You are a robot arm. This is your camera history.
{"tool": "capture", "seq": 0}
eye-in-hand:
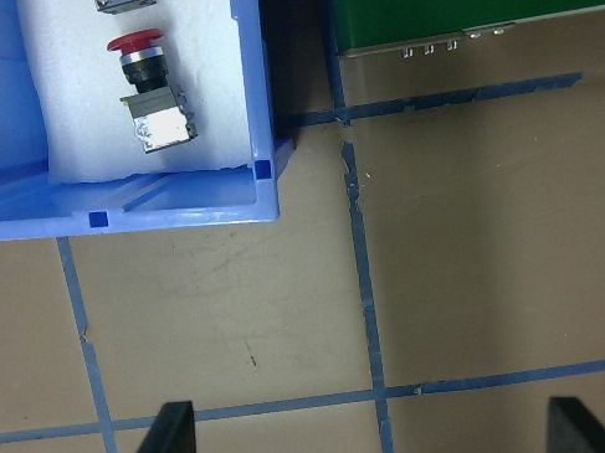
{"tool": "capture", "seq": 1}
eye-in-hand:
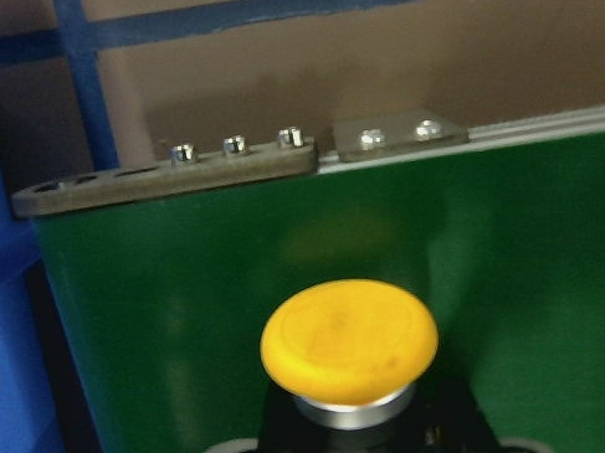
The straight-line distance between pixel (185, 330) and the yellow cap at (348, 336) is 1.9 inches.
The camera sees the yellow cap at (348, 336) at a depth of 5.4 inches.
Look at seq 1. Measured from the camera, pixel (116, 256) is 6.0 inches away.
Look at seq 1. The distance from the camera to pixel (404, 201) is 5.7 inches.
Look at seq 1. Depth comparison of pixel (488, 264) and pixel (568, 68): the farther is pixel (568, 68).
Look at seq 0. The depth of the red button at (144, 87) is 15.5 inches.
